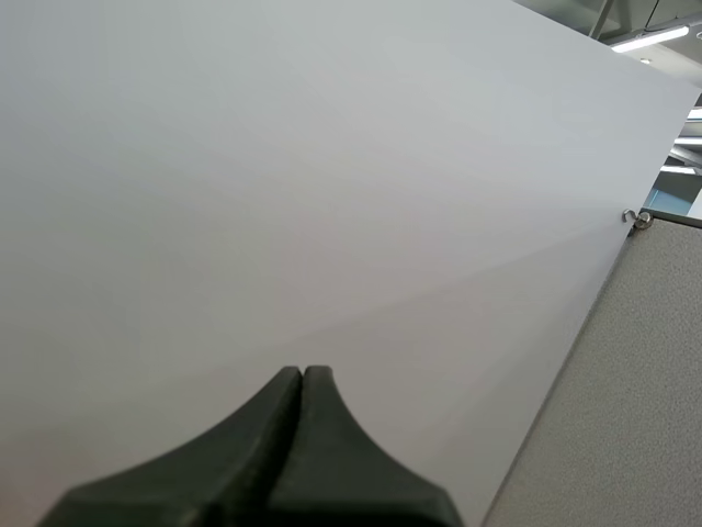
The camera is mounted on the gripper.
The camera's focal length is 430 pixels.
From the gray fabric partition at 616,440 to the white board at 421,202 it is thirty-five centimetres.
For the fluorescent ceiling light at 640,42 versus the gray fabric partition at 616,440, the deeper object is the fluorescent ceiling light.
